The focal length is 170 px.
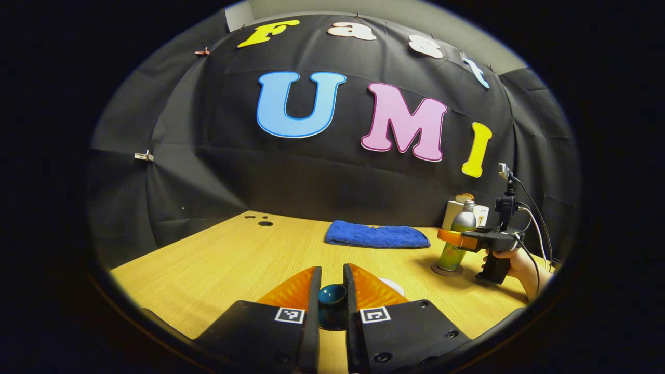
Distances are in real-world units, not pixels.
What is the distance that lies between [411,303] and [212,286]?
0.275 metres

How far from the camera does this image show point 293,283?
0.103 m

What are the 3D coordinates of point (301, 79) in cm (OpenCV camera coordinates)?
(-11.6, -47.5, 49.2)

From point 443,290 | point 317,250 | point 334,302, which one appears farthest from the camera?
point 317,250

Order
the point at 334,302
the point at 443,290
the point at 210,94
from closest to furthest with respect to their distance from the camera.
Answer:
the point at 334,302 < the point at 443,290 < the point at 210,94

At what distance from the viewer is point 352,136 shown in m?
0.569

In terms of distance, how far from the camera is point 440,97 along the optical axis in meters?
0.526

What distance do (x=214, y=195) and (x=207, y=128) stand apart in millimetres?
326

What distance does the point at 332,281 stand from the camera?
0.263 m

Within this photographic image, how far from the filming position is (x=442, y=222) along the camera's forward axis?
671 millimetres

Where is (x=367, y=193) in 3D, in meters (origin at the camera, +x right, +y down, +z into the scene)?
(0.136, 0.019, 0.627)

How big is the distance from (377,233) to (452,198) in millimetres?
454

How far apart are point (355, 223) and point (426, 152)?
1.466 ft

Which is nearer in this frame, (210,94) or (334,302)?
(334,302)

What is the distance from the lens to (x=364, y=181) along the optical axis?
61.4cm

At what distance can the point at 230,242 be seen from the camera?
0.346 m

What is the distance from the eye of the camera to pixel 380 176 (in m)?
0.610

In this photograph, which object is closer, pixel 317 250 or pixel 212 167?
pixel 317 250

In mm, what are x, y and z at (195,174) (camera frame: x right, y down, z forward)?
(-568, -68, 508)

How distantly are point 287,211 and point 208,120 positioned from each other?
0.565 meters

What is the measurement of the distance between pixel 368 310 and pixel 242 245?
38.1cm

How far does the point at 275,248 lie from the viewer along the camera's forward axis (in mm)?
379
